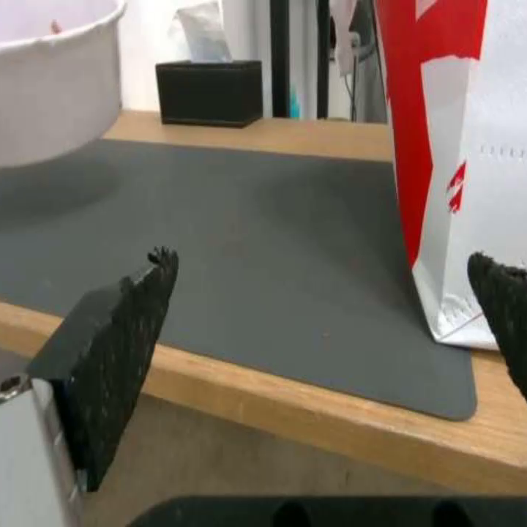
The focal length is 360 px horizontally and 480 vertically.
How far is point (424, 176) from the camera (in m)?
0.23
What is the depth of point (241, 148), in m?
0.63
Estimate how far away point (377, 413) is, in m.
0.20
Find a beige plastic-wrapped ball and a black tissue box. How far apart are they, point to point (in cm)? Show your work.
Beige plastic-wrapped ball: pixel (32, 90), depth ≈ 33.2 cm
Black tissue box: pixel (213, 94), depth ≈ 75.0 cm
Offset across the image ≈ 16.5 cm
Depth offset = 75.0 − 33.2 = 41.8 cm
Distance = √(offset across the image² + depth offset²) = √(16.5² + 41.8²) = 44.9 cm
